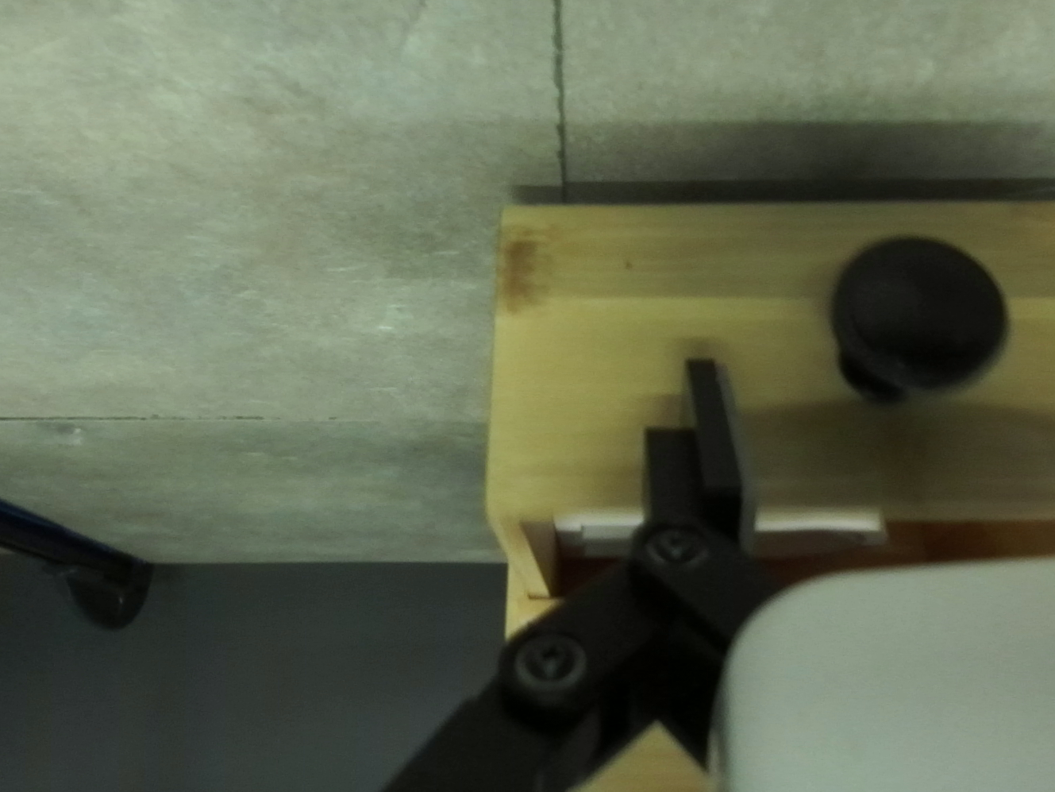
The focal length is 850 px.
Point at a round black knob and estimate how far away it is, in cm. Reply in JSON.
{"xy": [921, 316], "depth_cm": 16.0}
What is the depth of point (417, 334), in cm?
27.1
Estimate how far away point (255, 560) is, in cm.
62.0
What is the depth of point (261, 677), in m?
0.61
